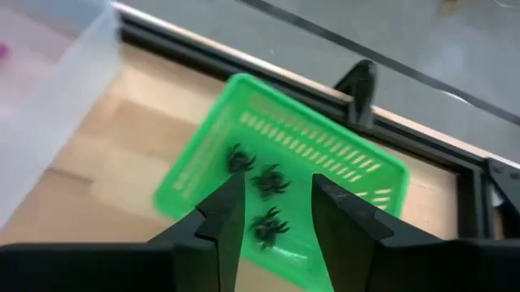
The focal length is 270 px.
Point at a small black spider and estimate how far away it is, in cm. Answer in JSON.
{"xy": [239, 161], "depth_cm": 22.5}
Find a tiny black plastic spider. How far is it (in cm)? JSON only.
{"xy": [268, 227], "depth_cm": 21.3}
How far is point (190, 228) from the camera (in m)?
0.063
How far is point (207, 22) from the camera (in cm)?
134.5
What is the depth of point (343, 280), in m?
0.078
